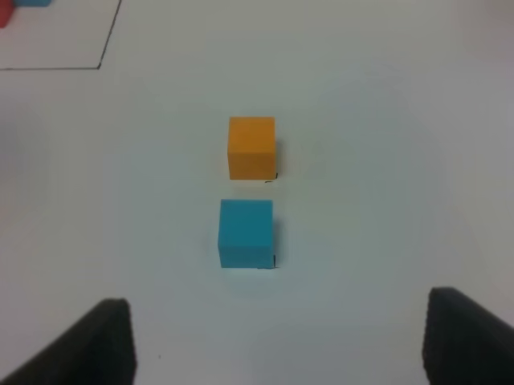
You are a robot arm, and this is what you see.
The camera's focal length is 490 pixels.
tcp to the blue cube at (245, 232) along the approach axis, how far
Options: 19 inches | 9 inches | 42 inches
9 inches
